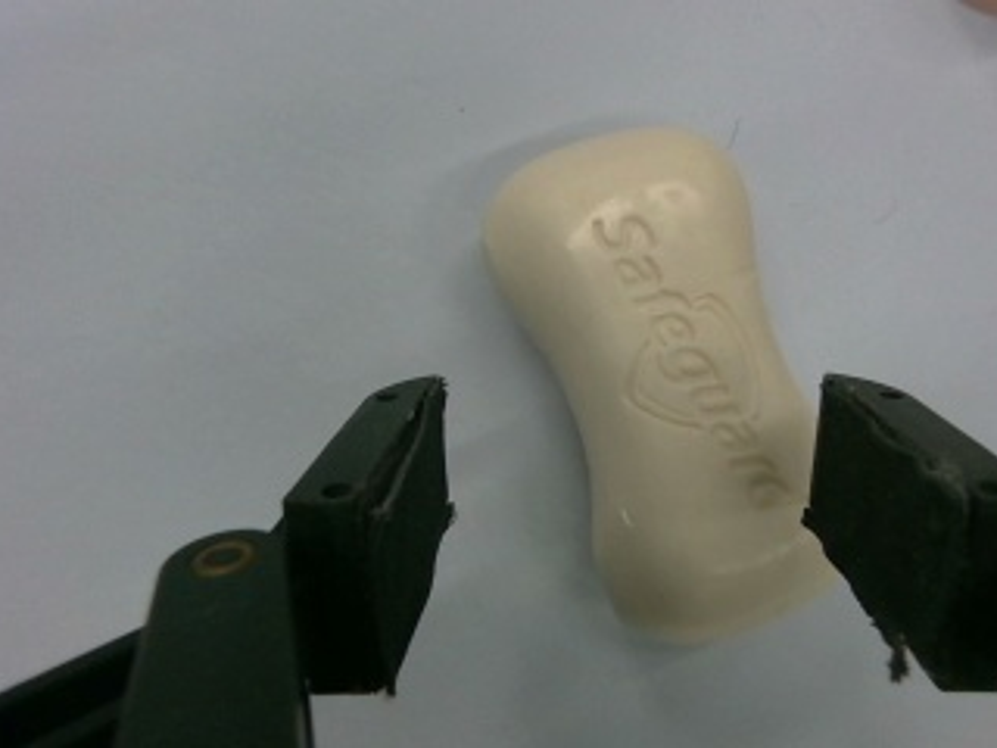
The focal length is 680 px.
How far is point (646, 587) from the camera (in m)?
0.12
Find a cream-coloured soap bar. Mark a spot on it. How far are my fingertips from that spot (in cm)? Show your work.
Where the fingertips would meet: pixel (634, 419), depth ≈ 11.4 cm
Cream-coloured soap bar: pixel (618, 216), depth ≈ 12.1 cm
Ahead = object depth - fingertip depth = 12.1 - 11.4 = 0.7 cm
Right of the fingertips ≈ -0.2 cm
Down from the fingertips ≈ -3.6 cm
Total distance = sqrt(ahead^2 + right^2 + down^2) = sqrt(0.7^2 + (-0.2)^2 + (-3.6)^2) = 3.7 cm
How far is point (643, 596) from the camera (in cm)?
12.0
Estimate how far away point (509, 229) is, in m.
0.12
